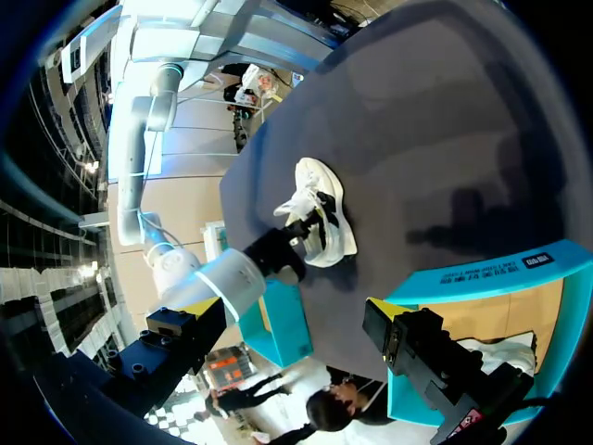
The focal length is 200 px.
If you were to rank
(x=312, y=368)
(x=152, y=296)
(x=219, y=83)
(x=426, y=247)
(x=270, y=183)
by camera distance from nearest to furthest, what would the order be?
(x=426, y=247), (x=270, y=183), (x=152, y=296), (x=312, y=368), (x=219, y=83)

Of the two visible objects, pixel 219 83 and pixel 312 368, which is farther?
pixel 219 83

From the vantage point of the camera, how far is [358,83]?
14.88 inches

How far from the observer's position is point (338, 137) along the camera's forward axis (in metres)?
0.459

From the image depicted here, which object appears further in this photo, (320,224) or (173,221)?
(173,221)

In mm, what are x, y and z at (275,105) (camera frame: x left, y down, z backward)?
(223, -1410, -1950)

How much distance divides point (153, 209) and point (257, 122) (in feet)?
5.537

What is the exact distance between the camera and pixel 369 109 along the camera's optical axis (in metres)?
0.375

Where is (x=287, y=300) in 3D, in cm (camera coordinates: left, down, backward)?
(2.4, 24.6, -62.3)

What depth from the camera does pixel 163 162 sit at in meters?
1.879

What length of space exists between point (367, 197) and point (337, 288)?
263 millimetres

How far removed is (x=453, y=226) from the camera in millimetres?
271

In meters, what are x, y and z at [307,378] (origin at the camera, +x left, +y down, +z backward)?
(-0.176, 2.181, -2.200)

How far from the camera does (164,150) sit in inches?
77.63

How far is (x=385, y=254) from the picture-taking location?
39.6cm

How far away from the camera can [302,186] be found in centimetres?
44.2

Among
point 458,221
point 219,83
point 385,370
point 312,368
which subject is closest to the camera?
point 458,221

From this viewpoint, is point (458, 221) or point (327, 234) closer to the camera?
point (458, 221)

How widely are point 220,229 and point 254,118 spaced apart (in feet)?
5.154

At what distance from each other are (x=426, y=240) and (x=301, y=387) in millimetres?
3204

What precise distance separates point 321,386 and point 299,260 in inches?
104.26

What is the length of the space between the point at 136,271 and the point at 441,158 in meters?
2.656

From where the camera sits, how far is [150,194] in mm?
1781
